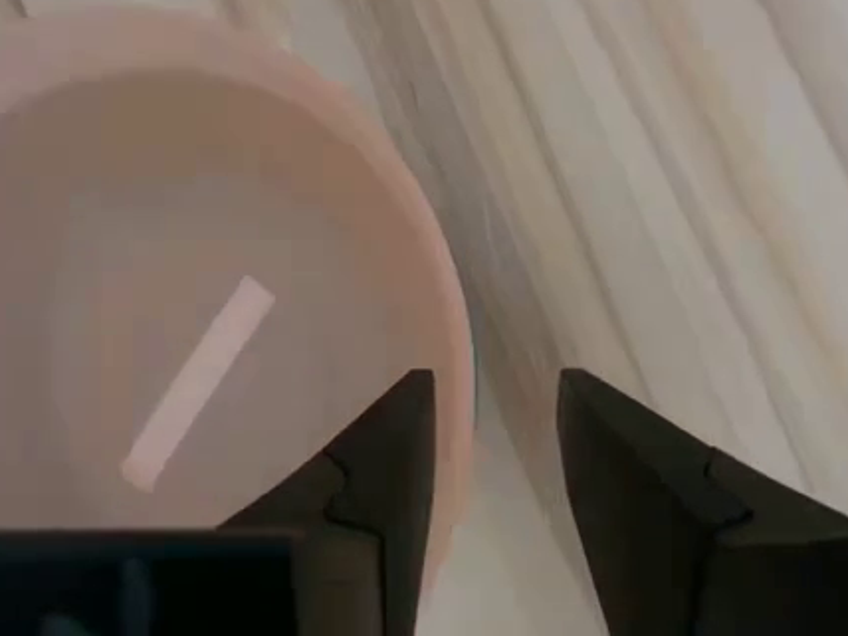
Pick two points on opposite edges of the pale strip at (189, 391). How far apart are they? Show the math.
Real size ≈ 8.0 cm
Endpoints: (131, 482), (259, 286)
Apparent size = √((259 − 131)² + (482 − 286)²) = 234 px
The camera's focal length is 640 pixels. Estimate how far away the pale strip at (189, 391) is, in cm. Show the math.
Depth = focal length × real size ÷ apparent size = 640 × 8.0 ÷ 234 = 21.9 cm
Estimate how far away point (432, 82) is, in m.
0.243
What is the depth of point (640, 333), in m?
0.234
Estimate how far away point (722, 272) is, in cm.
23.4
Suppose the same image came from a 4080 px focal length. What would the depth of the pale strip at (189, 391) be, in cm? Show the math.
Depth = focal length × real size ÷ apparent size = 4080 × 8.0 ÷ 234 = 139.5 cm
